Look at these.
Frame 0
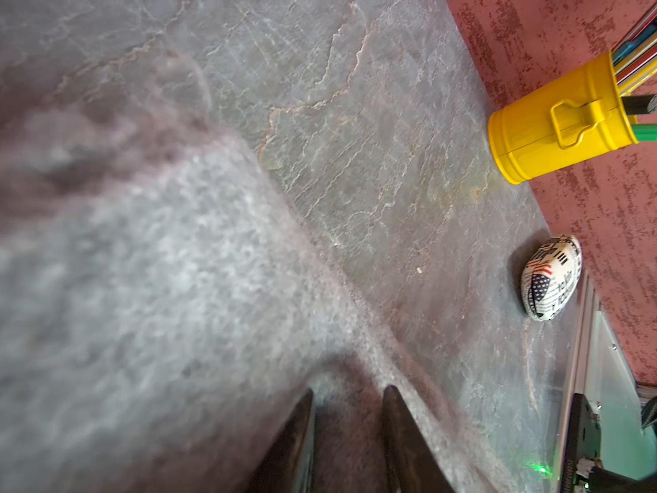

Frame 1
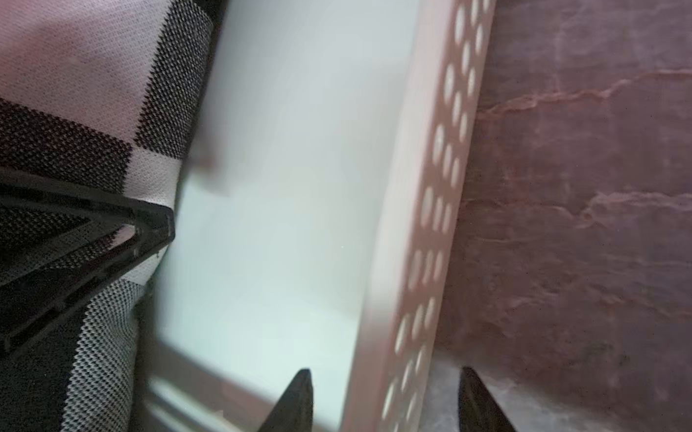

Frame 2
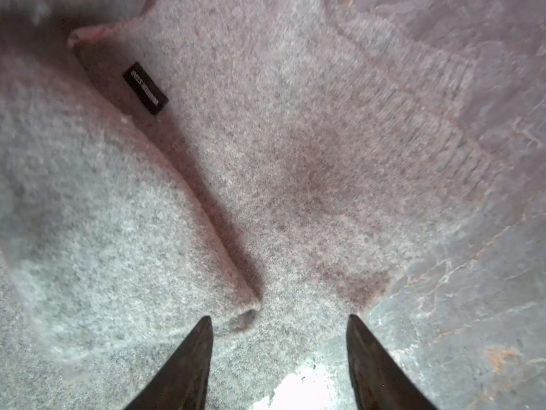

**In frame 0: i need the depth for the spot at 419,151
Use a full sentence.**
The scene depth at the spot at 419,151 is 24.1 centimetres.

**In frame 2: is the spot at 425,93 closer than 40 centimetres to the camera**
yes

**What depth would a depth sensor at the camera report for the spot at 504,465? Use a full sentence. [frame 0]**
The spot at 504,465 appears at a camera distance of 23.4 centimetres.

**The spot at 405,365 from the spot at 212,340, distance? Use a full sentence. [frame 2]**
The actual distance between the spot at 405,365 and the spot at 212,340 is close to 14.3 centimetres.

